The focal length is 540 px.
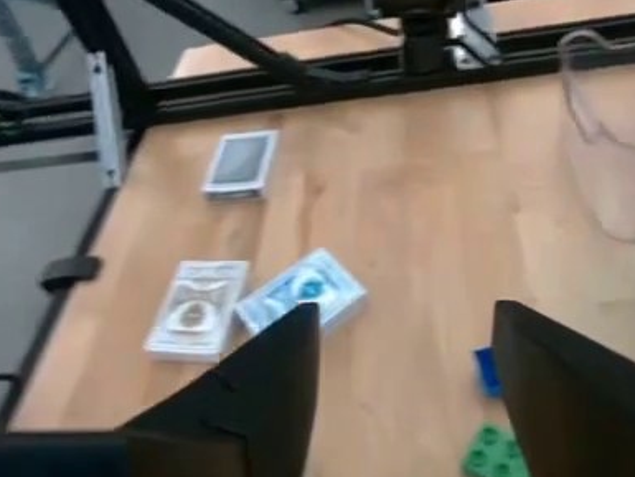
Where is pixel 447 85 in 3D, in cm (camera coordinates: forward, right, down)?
(60.7, 15.2, -17.9)

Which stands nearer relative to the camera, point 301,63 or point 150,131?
point 301,63

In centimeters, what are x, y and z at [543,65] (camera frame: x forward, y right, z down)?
(58.3, 25.7, -19.7)

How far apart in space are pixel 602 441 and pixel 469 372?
1.082 feet

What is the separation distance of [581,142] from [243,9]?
2645 mm

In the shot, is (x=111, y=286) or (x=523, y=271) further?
(x=111, y=286)

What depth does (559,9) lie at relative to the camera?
0.652m

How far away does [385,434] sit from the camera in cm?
36.3

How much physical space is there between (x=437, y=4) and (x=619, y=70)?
218mm

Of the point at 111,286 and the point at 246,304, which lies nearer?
the point at 246,304

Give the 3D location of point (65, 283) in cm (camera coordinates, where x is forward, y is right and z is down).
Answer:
(53.3, -24.4, 4.3)

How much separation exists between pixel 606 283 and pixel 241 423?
1.343 feet

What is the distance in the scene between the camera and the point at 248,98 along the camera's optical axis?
25.84 inches

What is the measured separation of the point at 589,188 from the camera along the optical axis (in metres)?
0.462

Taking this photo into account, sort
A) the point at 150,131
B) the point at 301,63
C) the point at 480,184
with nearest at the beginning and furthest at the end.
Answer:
the point at 480,184 → the point at 301,63 → the point at 150,131

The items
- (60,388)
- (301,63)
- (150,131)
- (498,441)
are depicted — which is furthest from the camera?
(150,131)

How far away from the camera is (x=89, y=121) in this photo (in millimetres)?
705

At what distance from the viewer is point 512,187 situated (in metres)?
0.485

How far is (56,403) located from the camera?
444 mm

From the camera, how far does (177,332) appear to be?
439mm

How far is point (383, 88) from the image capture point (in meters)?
0.620

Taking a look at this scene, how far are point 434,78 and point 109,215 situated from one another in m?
0.394

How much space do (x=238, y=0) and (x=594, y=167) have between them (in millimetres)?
2804
